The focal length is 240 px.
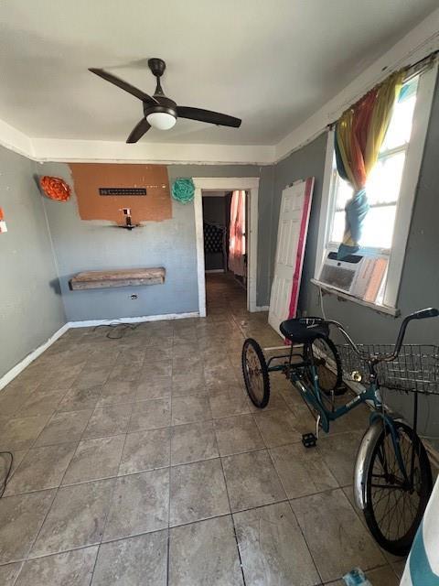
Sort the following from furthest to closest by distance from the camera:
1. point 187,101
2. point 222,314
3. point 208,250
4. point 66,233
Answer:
1. point 208,250
2. point 222,314
3. point 66,233
4. point 187,101

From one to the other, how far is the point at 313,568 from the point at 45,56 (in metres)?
3.23

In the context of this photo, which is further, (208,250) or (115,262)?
(208,250)

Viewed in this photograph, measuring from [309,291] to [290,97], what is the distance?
1926 mm

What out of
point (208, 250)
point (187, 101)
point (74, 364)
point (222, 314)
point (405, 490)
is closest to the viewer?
point (405, 490)

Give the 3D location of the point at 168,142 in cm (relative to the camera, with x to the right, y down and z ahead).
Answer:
(-69, -204, 319)

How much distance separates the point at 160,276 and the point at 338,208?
2.33 m

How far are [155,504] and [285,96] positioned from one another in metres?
3.21

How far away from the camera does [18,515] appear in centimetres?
125

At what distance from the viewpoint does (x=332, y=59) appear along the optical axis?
167 cm

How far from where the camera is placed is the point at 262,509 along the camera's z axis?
49.0 inches

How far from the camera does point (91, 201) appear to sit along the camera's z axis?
327cm

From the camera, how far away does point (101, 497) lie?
1.33 m

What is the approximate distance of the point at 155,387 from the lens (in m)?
2.24

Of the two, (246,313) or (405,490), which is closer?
(405,490)

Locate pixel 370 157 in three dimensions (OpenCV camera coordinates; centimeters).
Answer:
(109, -98, 169)

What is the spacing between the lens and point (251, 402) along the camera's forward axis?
79.5 inches

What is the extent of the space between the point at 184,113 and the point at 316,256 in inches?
71.0

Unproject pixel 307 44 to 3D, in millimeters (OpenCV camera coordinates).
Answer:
(574, -1614, 1530)

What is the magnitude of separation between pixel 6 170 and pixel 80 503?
3.17 meters

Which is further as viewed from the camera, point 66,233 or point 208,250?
point 208,250

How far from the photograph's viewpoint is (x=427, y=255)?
1453 mm

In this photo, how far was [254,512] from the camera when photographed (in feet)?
4.05
